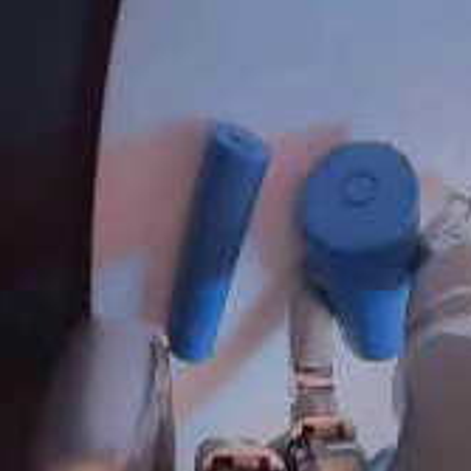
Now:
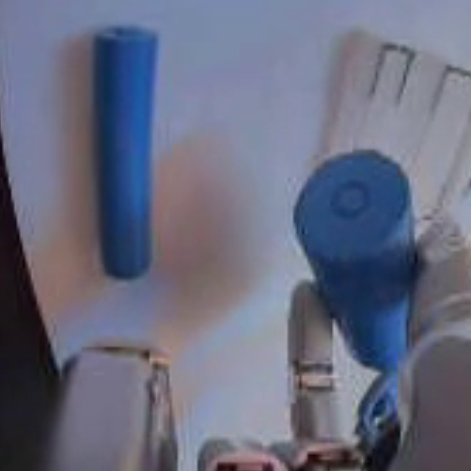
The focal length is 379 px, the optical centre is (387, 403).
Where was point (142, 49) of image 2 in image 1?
[258, 171]
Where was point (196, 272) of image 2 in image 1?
[243, 358]
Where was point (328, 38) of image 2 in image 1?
hidden
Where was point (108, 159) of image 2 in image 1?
[202, 260]
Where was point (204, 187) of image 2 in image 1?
[269, 287]
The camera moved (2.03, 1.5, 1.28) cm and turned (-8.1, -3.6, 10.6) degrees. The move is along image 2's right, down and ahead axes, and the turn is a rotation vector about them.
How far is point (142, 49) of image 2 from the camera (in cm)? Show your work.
Match in image 1: (258, 171)
Lens distortion: too large to triangulate
Estimated depth ≈ 5.7 cm
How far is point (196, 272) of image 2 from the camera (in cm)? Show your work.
Match in image 1: (243, 358)
Lens distortion: too large to triangulate
Estimated depth ≈ 12.5 cm
